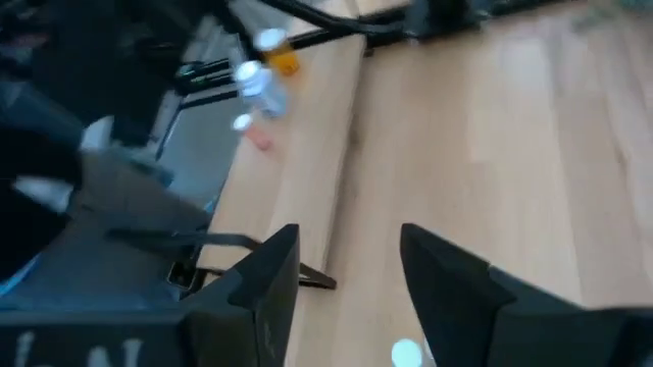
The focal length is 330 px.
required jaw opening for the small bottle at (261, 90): 60 mm.
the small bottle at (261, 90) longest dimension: 97 mm.
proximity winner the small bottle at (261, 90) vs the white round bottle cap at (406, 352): The white round bottle cap.
